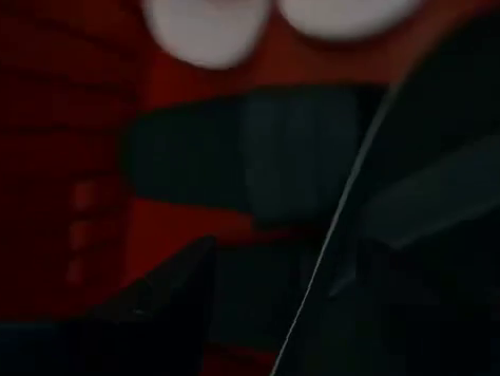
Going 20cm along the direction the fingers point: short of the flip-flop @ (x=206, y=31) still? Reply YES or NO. NO
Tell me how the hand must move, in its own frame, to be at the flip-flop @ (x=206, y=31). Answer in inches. left: 1.8 / up: 3.2 / forward: 6.6
